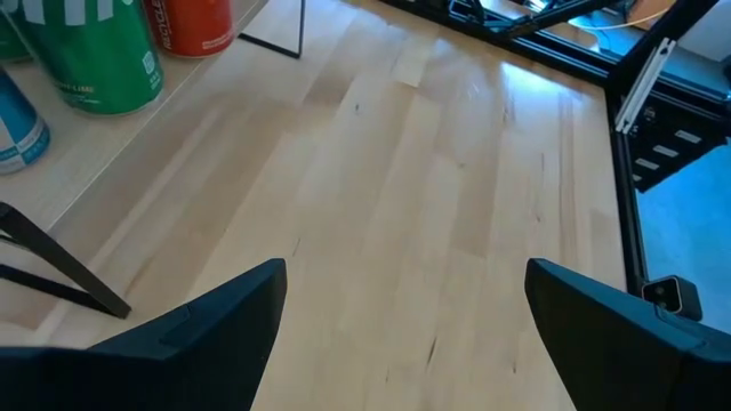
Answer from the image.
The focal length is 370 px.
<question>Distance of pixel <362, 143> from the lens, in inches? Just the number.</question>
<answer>19.0</answer>
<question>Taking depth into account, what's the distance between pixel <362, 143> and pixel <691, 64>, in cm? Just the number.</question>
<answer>326.3</answer>
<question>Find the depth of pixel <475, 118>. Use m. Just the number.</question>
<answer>0.556</answer>
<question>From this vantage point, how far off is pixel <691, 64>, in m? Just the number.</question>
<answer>2.599</answer>
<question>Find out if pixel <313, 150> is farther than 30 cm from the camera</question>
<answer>yes</answer>
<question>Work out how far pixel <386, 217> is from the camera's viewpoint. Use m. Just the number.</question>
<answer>0.433</answer>
